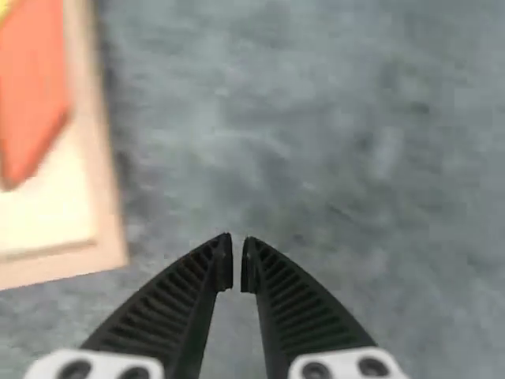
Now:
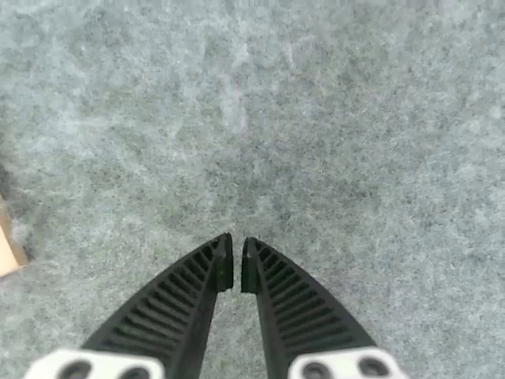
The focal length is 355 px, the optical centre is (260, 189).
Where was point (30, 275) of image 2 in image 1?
[129, 269]
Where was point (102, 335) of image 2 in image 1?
on the gripper
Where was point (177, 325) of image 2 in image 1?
on the gripper
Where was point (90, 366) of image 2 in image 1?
on the gripper
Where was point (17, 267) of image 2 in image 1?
[123, 264]
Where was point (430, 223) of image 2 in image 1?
out of view
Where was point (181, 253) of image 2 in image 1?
hidden
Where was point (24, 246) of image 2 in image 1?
[130, 240]
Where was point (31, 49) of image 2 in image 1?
[179, 29]
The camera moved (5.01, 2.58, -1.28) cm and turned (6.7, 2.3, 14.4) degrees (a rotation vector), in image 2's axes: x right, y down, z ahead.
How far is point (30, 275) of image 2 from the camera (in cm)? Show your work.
In image 1: (129, 269)
Lens distortion: small
With the camera's turn undone = (129, 269) rotated by (-6.7, -2.3, -14.4) degrees = (138, 349)
Disparity in x = 138 - 30 = 108 px
Pixels from centre = 138 - 260 = -122 px
Depth = (focal length · move right - pixels from centre · move ahead) / disparity = (355 · 5.01 - (-122) · (-1.28)) / 108 = (1778.55 - 156.16) / 108 = 1622.39 / 108 = 15.0 cm
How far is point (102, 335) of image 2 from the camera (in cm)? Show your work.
In image 1: it moves with the camera, so can't triangulate
Depth by eye ≈ 8.4 cm
